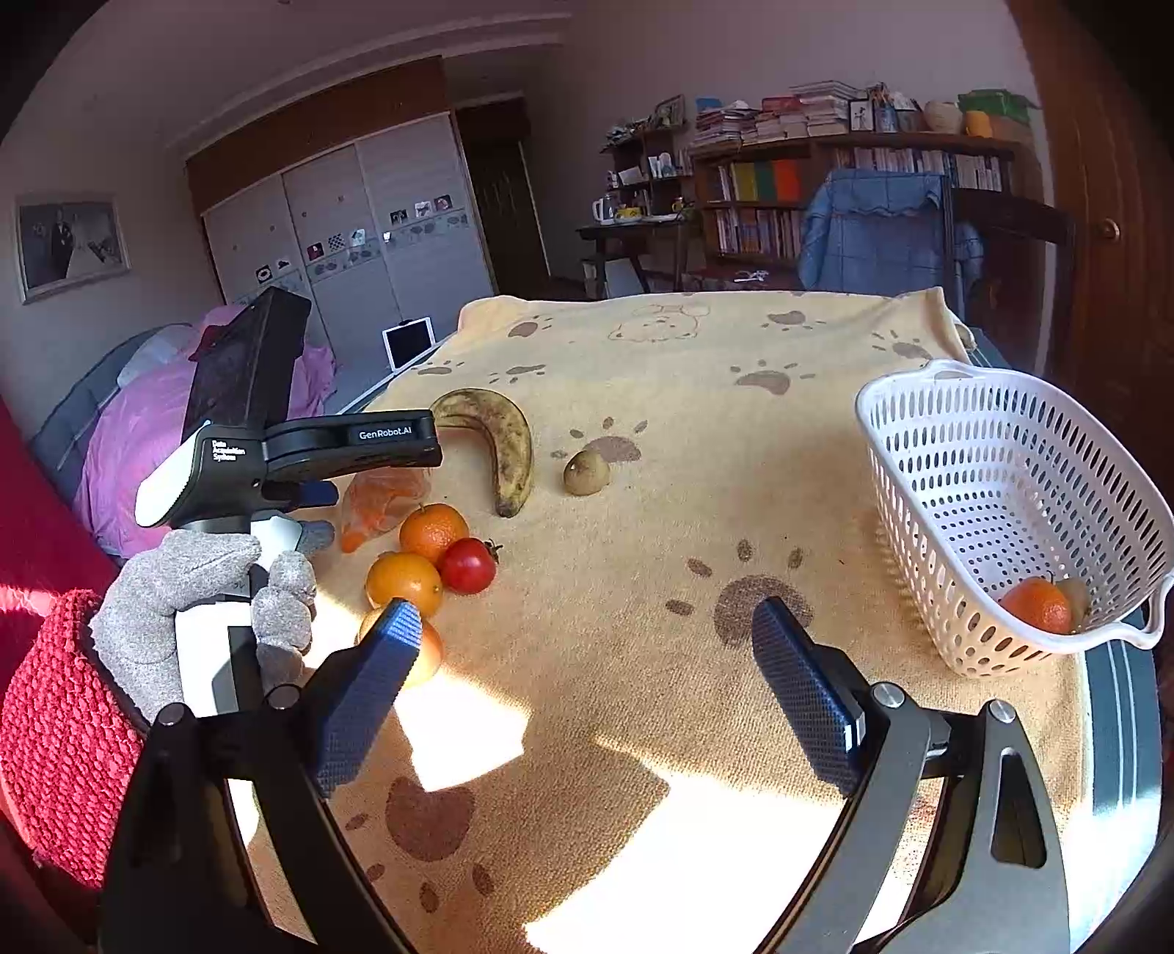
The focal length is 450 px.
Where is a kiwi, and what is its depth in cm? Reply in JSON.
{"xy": [585, 475], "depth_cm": 27.0}
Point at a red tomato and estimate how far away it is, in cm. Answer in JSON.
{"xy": [467, 568], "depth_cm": 22.4}
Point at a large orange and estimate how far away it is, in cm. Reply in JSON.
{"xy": [430, 528], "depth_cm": 24.0}
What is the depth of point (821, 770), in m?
0.065
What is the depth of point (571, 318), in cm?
55.5
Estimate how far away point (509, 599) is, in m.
0.226
